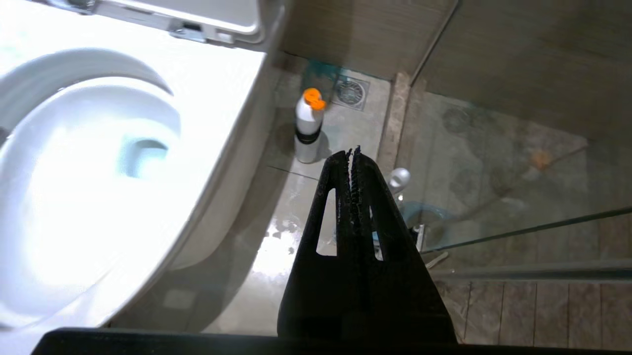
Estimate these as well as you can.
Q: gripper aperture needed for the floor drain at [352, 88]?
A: About 9.5 centimetres
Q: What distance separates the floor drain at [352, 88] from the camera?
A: About 94.3 centimetres
